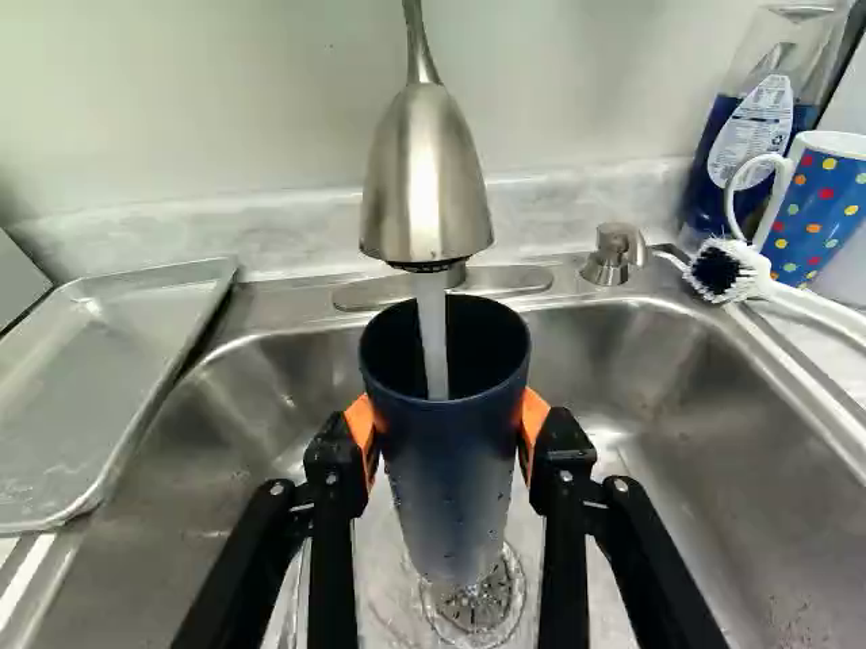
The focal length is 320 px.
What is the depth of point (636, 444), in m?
0.418
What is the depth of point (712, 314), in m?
0.328
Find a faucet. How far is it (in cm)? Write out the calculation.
Position in the image: (614, 253)
Endpoints: (605, 286), (629, 224)
Apparent span = sqrt((629 - 605)^2 + (286 - 224)^2) = 66 px
Physical span: about 7.2 cm
Distance from the camera = focal length * physical span / apparent span = 320 * 7.2 / 66 = 34.9 cm
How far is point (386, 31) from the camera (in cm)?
30.5
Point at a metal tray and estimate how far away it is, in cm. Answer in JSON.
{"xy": [98, 352], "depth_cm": 35.3}
